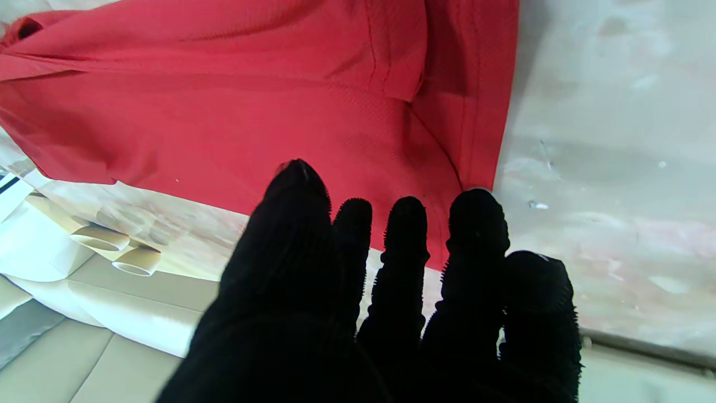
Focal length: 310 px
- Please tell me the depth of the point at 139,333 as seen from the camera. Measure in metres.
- Roughly 0.58 metres from the viewpoint.
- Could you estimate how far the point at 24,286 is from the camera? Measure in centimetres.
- I'd estimate 70 centimetres.
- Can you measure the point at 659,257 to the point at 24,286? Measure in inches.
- They're about 44 inches apart.
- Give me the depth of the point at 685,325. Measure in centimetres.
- It's about 20 centimetres away.
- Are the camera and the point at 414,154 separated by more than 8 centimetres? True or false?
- true
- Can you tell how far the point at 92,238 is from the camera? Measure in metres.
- I'd say 0.74 metres.
